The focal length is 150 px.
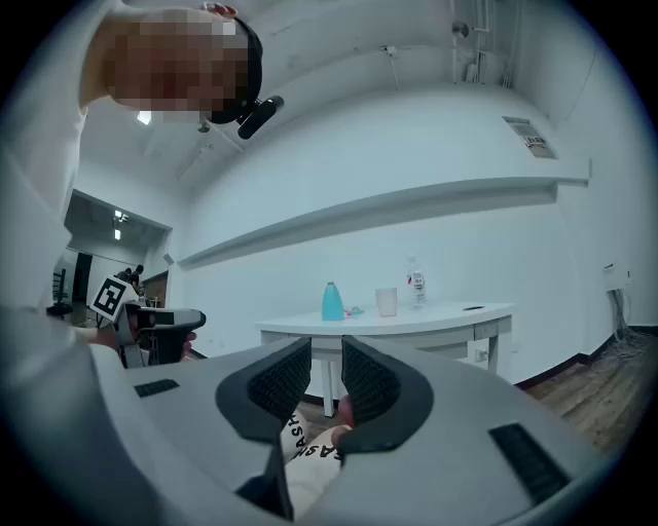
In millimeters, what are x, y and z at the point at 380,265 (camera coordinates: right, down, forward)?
(363, 33, 1015)

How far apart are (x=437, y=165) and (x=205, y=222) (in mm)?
2766

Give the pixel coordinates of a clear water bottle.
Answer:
[415,284]

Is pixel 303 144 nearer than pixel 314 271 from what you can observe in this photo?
No

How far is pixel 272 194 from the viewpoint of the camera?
1382 millimetres

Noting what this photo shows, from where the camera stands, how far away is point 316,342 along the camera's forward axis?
1.501 ft

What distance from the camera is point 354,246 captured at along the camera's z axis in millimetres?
1121

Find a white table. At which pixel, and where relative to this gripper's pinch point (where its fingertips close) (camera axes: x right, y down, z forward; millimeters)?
(432, 318), offset (273, 94, 229)

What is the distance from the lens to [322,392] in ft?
3.091

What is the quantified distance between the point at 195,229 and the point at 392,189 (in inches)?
107.72

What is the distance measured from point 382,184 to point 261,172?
1.367m

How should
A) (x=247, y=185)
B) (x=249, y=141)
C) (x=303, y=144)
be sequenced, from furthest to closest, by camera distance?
(x=249, y=141) → (x=247, y=185) → (x=303, y=144)

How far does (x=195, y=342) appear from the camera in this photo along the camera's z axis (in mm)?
1737

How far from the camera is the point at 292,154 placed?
142.3cm

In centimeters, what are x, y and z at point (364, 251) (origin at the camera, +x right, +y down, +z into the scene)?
(26.5, -6.7, 108.2)

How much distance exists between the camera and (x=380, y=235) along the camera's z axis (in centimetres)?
105.8

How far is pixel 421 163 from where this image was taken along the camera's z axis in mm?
894

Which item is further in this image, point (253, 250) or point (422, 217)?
point (253, 250)

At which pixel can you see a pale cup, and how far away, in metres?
(387, 301), 0.495 metres

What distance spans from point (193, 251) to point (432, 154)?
2987mm

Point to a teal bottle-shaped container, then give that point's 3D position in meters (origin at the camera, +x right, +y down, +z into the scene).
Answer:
(331, 301), at (0.016, 0.146, 0.544)
